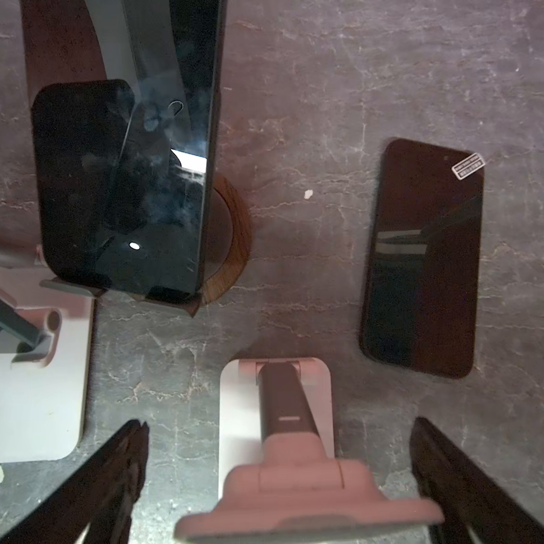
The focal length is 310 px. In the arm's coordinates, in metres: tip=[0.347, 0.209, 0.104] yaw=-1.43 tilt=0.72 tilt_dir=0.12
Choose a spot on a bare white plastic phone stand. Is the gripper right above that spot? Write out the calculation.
Bare white plastic phone stand: at (297, 495)
Going straight down, the gripper lands at: (268, 430)
Offset right in the picture ≈ 0.008 m
Offset up in the picture ≈ -0.009 m
Picture right, in the arm's axes = (cos(yaw), sin(yaw)) = (cos(-1.43), sin(-1.43)) = (0.140, -0.990)
Picture up, in the arm's axes = (-sin(yaw), cos(yaw)) = (0.990, 0.140)
Move = offset right * picture right + offset up * picture up = 0.008 * (0.140, -0.990) + (-0.009) * (0.990, 0.140) = (-0.008, -0.009) m
New position = tip + move = (0.347, 0.209) + (-0.008, -0.009) = (0.339, 0.200) m
Length of the move = sqrt((-0.008)^2 + (-0.009)^2) = 0.012 m
Lined up (within 0.02 m)? 0.012 < 0.02, so yes
